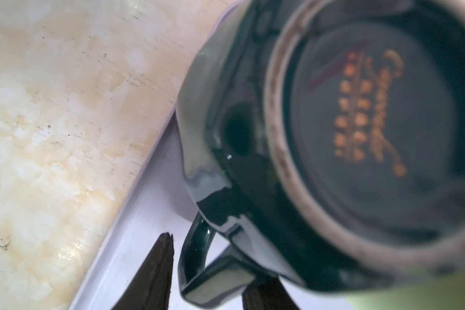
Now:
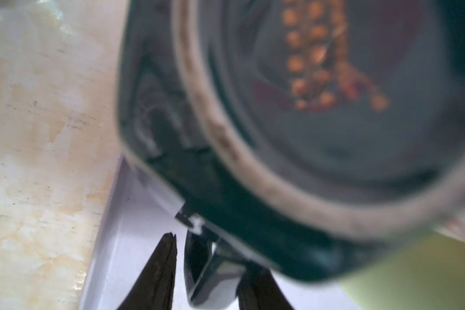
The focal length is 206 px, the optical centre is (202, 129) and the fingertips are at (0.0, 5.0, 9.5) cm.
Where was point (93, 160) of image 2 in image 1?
[141, 115]
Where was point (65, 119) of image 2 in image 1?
[126, 74]
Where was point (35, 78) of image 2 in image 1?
[110, 35]
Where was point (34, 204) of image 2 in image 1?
[85, 140]
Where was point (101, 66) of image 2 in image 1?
[165, 37]
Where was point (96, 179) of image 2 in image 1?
[140, 133]
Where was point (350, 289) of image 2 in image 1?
[358, 302]
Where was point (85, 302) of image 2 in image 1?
[108, 241]
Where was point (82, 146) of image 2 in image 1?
[135, 101]
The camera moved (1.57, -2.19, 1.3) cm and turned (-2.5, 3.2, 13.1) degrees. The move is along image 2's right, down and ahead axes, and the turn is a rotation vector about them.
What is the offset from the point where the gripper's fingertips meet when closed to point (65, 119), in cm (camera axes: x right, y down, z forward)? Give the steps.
Match in image 1: (126, 74)
Lens distortion: small
Corrected for the turn = (126, 74) rotated by (2.5, -3.2, -13.1) degrees = (100, 84)
Disparity in x = 100 - 65 = 35 px
Pixels from centre = 100 - 202 = -102 px
Depth = (focal length × move right - pixels from centre × move ahead) / disparity = (206 × 1.57 - (-102) × 1.3) / 35 = (323.42 - (-132.6)) / 35 = 456.02 / 35 = 13.0 cm
Right of the camera = (x - centre x) × depth / focal length = (65 - 202) × 13.0 / 206 = -8.6 cm
Down from the camera = (y - centre y) × depth / focal length = (119 - 129) × 13.0 / 206 = -0.6 cm
From the fingertips = (right, down, depth) - fingertips = (-8.6, -0.6, 13.0) - (0.0, 5.0, 9.5) = (-8.6, -5.6, 3.5) cm
Between the fingers? no
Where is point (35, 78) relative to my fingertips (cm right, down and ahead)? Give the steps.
Match in image 1: (110, 35)
Lens distortion: small
Corrected for the turn = (110, 35) rotated by (2.5, -3.2, -13.1) degrees = (73, 47)
Disparity in x = 73 - 35 = 38 px
Pixels from centre = 73 - 202 = -129 px
Depth = (focal length × move right - pixels from centre × move ahead) / disparity = (206 × 1.57 - (-129) × 1.3) / 38 = (323.42 - (-167.7)) / 38 = 491.12 / 38 = 12.9 cm
Right of the camera ≈ -10.5 cm
Down from the camera ≈ -3.0 cm
From the fingertips = (right, down, depth) - fingertips = (-10.5, -3.0, 12.9) - (0.0, 5.0, 9.5) = (-10.5, -8.0, 3.4) cm
Between the fingers? no
